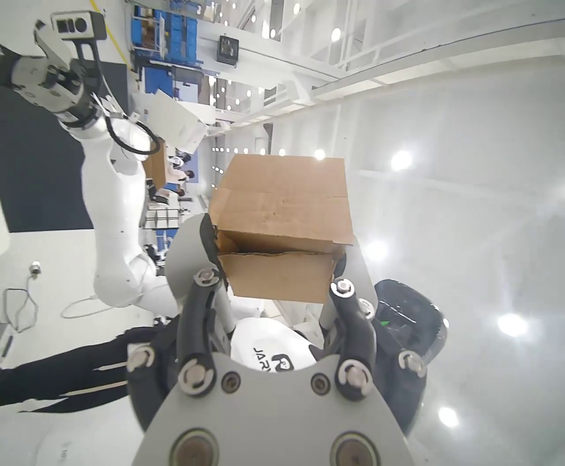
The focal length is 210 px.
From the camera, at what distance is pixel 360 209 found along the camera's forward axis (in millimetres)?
6356

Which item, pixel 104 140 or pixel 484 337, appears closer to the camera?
pixel 104 140

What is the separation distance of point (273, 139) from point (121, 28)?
17.774ft

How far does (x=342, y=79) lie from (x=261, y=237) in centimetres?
754.0

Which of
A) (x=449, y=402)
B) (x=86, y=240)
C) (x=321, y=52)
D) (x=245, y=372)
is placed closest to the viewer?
(x=245, y=372)

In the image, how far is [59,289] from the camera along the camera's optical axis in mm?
1841

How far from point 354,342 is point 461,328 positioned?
610.3 cm

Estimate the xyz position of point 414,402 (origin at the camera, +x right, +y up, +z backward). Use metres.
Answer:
(0.042, -0.051, -0.060)

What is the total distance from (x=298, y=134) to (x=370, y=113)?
9.186ft

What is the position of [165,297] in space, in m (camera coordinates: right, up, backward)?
(-0.259, -0.144, -0.487)

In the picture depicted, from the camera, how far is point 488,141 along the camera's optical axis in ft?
12.953

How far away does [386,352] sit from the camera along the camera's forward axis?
0.076 meters

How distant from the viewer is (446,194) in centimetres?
465.3

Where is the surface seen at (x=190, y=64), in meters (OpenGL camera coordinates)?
(-2.412, 4.841, -5.696)

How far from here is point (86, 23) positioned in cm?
24.4

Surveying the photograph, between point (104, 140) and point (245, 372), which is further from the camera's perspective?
point (104, 140)

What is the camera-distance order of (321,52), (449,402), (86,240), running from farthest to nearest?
(321,52) → (449,402) → (86,240)

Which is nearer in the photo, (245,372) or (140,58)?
(245,372)

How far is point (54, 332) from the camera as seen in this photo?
1672 millimetres

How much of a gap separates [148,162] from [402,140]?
20.208 ft

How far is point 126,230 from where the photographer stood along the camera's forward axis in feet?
1.426

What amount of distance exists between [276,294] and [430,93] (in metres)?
6.681

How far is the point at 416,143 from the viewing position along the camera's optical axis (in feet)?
16.610
